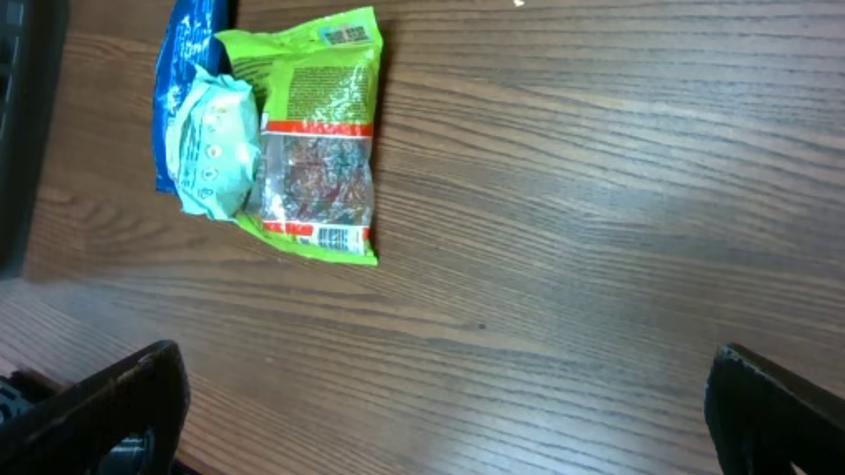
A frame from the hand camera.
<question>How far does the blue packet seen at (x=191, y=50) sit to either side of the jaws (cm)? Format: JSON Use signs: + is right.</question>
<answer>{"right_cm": -20.3}</answer>
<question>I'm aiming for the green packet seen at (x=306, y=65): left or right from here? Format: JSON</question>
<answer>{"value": "left"}</answer>
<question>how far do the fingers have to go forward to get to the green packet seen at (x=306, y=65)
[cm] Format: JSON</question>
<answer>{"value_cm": 30.9}</answer>
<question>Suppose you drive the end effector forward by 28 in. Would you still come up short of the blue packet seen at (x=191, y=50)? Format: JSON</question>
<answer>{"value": false}</answer>
